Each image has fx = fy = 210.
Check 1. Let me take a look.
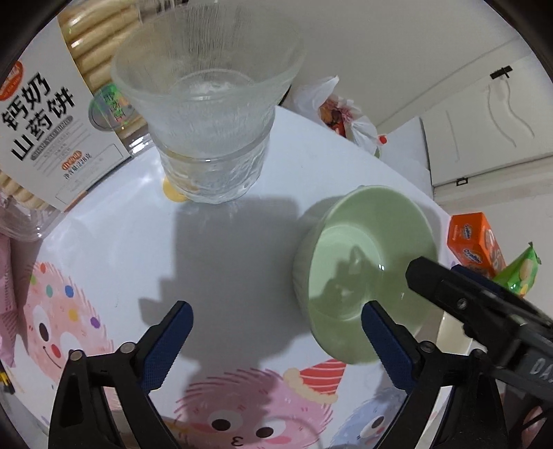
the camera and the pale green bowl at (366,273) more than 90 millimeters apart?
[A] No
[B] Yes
B
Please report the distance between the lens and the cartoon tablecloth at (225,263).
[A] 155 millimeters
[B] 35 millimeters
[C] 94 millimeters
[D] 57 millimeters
A
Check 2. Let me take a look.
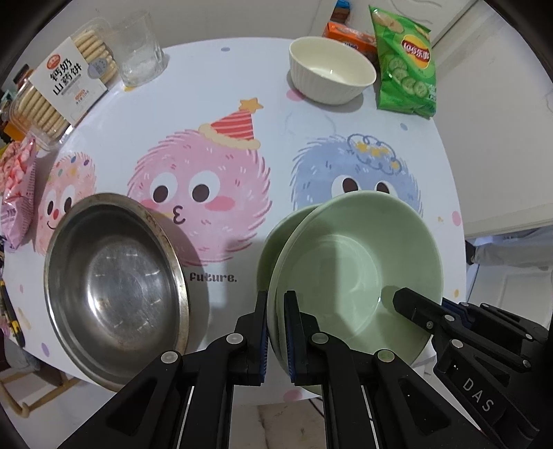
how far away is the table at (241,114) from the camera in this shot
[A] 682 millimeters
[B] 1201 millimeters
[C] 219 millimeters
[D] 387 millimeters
C
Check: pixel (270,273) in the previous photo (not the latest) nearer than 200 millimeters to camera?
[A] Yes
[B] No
A
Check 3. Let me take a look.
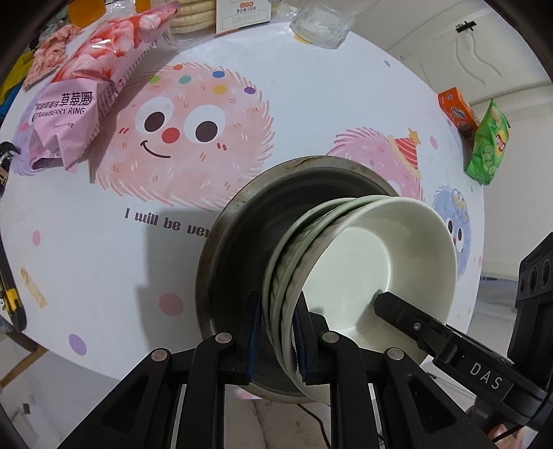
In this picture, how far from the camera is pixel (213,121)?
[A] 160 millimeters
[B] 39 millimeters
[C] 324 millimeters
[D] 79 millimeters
A
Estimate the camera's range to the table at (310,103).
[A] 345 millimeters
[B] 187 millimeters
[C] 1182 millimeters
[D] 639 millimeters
B
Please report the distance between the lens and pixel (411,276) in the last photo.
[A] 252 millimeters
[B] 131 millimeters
B
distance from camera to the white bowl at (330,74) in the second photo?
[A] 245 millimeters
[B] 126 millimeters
A
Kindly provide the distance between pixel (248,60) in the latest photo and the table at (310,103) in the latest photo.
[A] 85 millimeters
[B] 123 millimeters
A
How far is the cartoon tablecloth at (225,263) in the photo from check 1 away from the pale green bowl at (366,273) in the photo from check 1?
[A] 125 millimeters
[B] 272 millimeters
A
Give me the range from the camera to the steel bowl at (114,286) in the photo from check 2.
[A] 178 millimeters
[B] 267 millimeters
A
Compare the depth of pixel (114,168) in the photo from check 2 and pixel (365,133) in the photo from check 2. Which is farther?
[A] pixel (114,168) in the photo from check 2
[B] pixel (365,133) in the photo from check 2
B
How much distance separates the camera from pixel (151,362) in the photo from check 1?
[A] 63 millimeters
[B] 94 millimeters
A
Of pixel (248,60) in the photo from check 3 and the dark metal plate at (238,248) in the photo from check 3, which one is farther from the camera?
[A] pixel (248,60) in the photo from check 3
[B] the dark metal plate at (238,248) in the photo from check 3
A
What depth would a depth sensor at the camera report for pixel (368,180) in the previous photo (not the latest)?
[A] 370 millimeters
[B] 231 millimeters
B
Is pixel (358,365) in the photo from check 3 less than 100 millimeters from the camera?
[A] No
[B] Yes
B
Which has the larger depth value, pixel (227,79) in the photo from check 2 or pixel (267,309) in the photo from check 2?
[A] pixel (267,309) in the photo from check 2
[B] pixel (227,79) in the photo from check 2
B
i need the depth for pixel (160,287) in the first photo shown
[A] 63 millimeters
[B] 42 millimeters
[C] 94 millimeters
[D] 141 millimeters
D
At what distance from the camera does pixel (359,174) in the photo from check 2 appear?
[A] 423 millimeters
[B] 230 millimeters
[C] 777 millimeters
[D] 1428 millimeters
B
